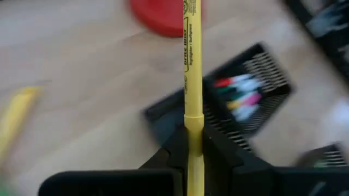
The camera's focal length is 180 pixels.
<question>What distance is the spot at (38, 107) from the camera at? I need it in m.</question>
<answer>Roughly 0.205 m</answer>
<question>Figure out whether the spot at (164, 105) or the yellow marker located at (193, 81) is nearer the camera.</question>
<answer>The yellow marker located at (193, 81)</answer>
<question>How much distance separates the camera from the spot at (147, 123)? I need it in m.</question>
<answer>Roughly 0.250 m</answer>
